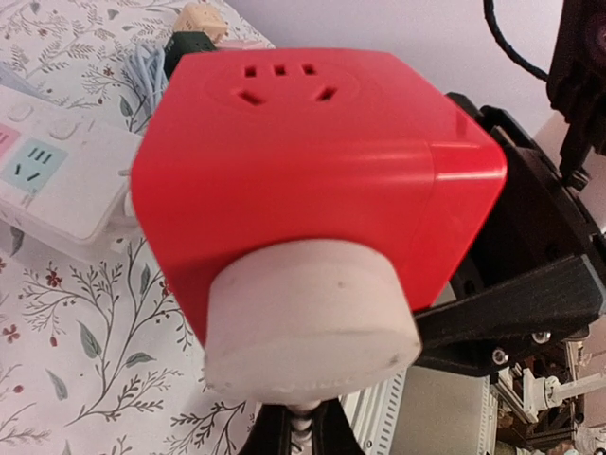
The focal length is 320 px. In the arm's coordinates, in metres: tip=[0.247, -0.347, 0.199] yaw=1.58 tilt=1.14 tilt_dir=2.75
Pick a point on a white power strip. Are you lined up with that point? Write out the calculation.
White power strip: at (63, 189)
Spot straight below the gripper: (144, 385)
Error right in the picture ≈ -0.094 m
Error up in the picture ≈ 0.084 m
Picture right, in the arm's axes = (cos(yaw), sin(yaw)) = (cos(1.58), sin(1.58)) = (-0.009, 1.000)
Picture up, in the arm's axes = (-sin(yaw), cos(yaw)) = (-1.000, -0.009)
Move = error right × picture right + error up × picture up = -0.094 × (-0.009, 1.000) + 0.084 × (-1.000, -0.009) = (-0.083, -0.095) m
Target = tip + move = (0.247, -0.347) + (-0.083, -0.095) = (0.164, -0.442) m
Length of the move = √((-0.083)² + (-0.095)²) = 0.126 m
Lined up (within 0.02 m)? 0.126 ≥ 0.02, so no
